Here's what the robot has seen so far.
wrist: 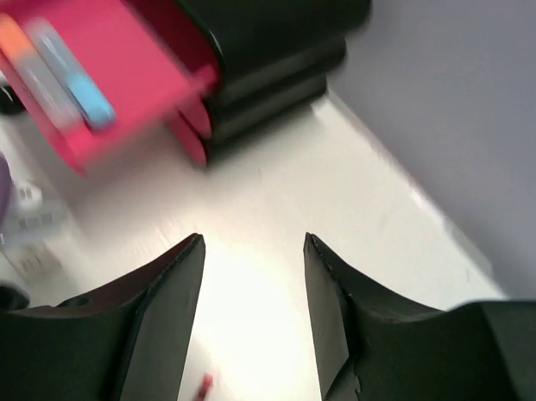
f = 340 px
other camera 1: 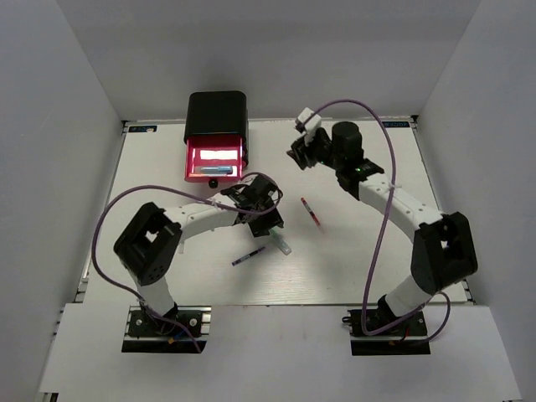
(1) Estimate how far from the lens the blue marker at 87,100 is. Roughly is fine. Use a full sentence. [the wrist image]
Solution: From where the picture was taken, the blue marker at 87,100 is about 27 cm away.
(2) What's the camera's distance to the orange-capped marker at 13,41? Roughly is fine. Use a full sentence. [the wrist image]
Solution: The camera is separated from the orange-capped marker at 13,41 by 29 cm.
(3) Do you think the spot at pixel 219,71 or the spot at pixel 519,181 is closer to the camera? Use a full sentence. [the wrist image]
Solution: The spot at pixel 219,71 and the spot at pixel 519,181 differ in depth, and the closer of them is the spot at pixel 219,71.
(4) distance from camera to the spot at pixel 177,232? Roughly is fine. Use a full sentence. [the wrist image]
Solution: In camera coordinates, the spot at pixel 177,232 has a depth of 37 cm.
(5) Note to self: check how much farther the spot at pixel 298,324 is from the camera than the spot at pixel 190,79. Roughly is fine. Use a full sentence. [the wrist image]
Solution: From the viewpoint, the spot at pixel 298,324 is farther than the spot at pixel 190,79 by approximately 7 cm.
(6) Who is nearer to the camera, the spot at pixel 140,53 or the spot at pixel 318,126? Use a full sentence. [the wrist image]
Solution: Between the spot at pixel 140,53 and the spot at pixel 318,126, the lens is nearest to the spot at pixel 140,53.
